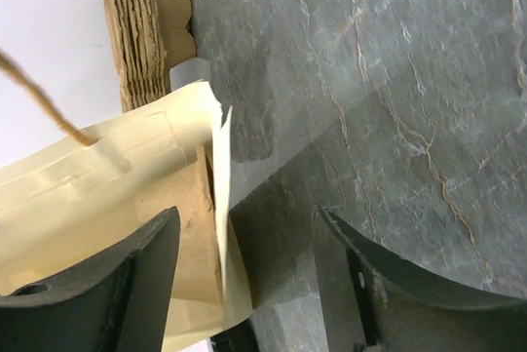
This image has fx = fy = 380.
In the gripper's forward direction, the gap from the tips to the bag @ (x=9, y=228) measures 2.2 cm.
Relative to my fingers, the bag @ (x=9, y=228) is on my left.
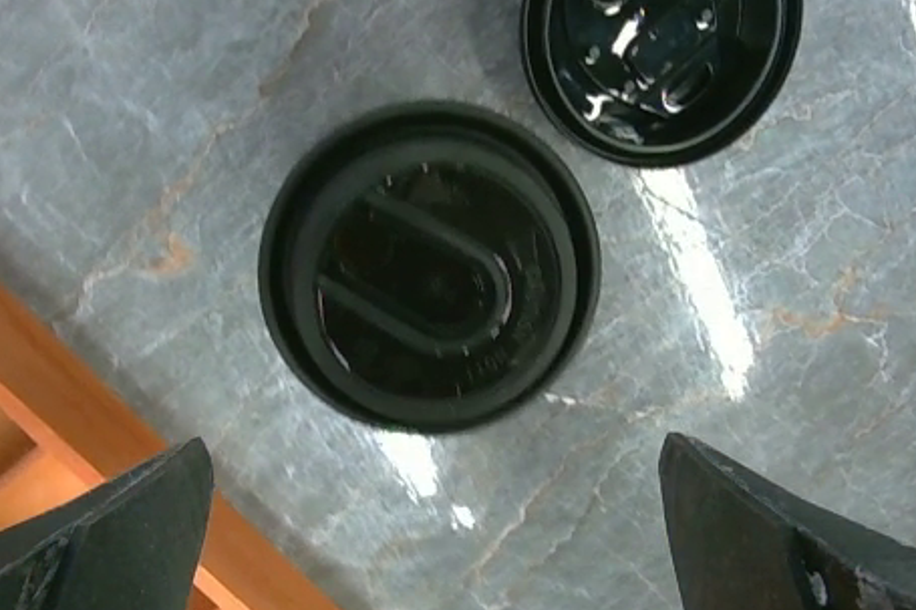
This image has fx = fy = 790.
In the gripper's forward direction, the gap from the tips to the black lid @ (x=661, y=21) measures 17.2 cm.
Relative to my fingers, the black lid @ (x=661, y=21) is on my right.
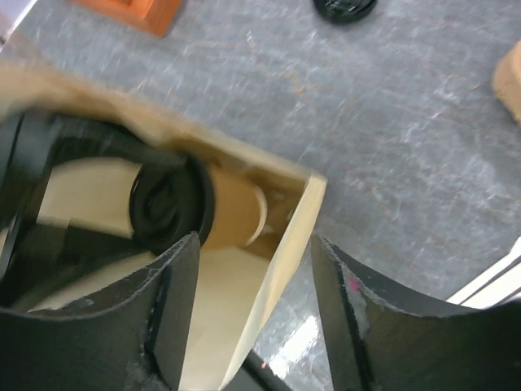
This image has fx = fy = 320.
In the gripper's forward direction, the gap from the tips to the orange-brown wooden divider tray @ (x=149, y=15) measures 40.7 cm.
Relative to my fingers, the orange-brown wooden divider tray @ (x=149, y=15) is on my left.
